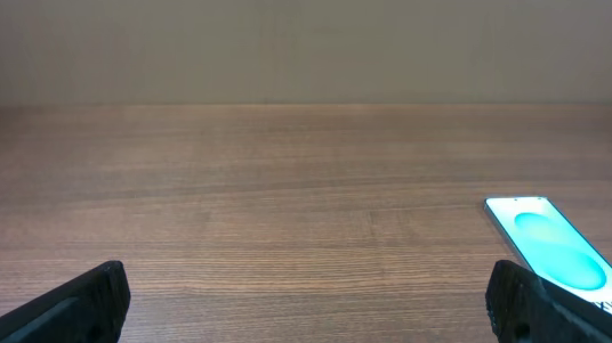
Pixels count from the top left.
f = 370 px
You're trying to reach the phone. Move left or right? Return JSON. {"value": "right"}
